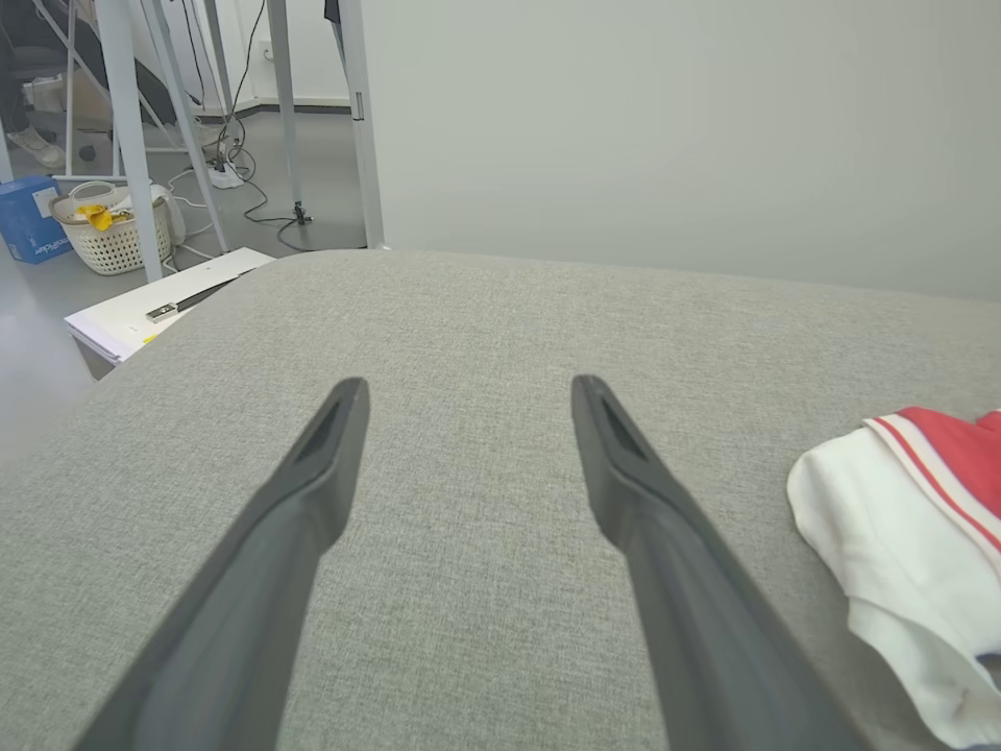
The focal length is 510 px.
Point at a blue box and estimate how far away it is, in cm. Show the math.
Location: (35, 238)
Endpoints: (17, 179), (44, 260)
Apparent size = √((44 - 17)² + (260 - 179)²) = 85 px
Real size ≈ 19.4 cm
Distance from the camera = focal length · real size / apparent size = 510 · 19.4 / 85 = 116.4 cm
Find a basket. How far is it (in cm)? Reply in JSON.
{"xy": [104, 248], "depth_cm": 110.7}
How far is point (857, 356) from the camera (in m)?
0.290
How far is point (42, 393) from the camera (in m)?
0.838
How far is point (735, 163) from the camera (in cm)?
53.0
